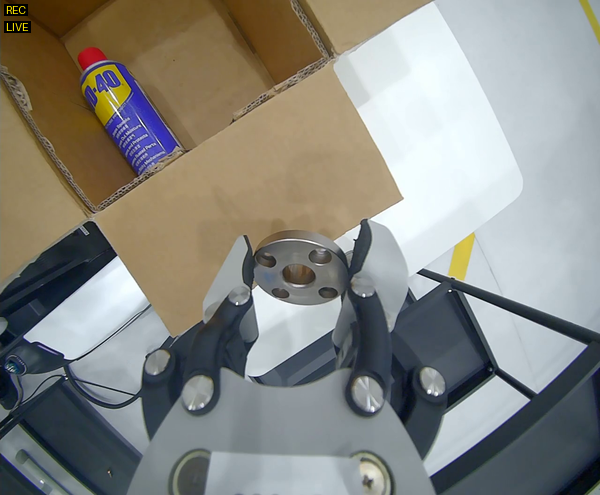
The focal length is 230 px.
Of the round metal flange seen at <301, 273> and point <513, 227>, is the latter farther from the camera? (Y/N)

Y

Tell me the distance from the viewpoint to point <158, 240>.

about 18.1 cm

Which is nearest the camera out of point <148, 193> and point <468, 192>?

point <148, 193>

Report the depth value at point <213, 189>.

about 17.8 cm

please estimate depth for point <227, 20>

about 28.9 cm

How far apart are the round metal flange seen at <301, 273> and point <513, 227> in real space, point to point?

about 148.4 cm

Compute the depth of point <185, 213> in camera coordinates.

about 18.0 cm

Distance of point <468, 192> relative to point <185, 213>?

about 43.0 cm

